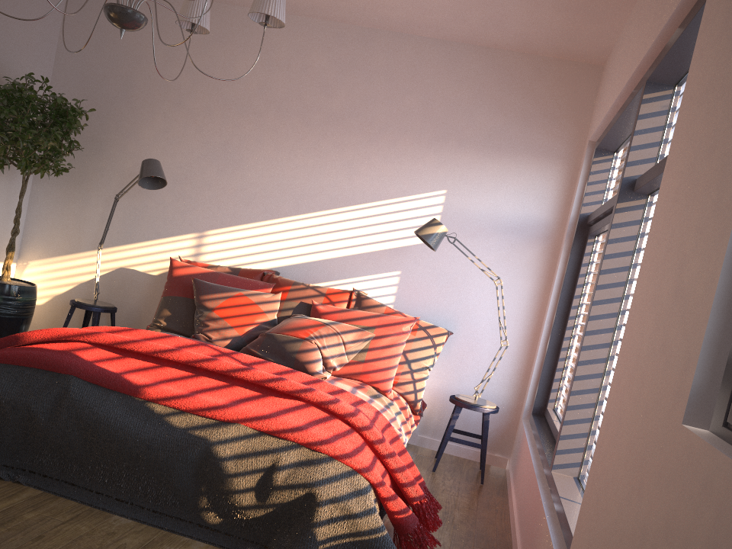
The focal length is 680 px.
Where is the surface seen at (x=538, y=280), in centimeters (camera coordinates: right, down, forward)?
(123, 4, 478)

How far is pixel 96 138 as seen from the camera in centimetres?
543

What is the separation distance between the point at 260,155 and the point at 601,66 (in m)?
2.52

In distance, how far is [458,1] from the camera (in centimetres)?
423

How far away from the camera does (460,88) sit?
4916 millimetres

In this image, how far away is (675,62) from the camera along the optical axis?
2776 millimetres

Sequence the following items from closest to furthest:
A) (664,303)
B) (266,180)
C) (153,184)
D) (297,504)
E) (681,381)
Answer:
(681,381) < (664,303) < (297,504) < (153,184) < (266,180)

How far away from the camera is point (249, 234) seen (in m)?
5.18

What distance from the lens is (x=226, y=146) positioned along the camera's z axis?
206 inches

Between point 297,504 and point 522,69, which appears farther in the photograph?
point 522,69

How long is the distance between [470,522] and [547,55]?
3191 millimetres

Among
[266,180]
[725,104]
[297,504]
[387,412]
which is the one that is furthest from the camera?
[266,180]

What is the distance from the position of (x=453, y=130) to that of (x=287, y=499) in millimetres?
3129

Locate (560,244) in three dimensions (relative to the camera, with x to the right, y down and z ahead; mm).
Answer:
(1368, -211, 4764)

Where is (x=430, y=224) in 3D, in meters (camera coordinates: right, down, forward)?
(0.41, -0.32, 4.35)

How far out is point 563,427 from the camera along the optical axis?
3070mm

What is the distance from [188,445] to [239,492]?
0.94ft

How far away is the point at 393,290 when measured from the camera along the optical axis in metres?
4.97

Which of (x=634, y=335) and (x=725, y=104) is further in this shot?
(x=634, y=335)

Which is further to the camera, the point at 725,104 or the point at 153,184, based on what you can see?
the point at 153,184

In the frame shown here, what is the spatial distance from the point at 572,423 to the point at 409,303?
6.69 ft

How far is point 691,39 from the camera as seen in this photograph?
253cm

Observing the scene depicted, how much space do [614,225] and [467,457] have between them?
239cm
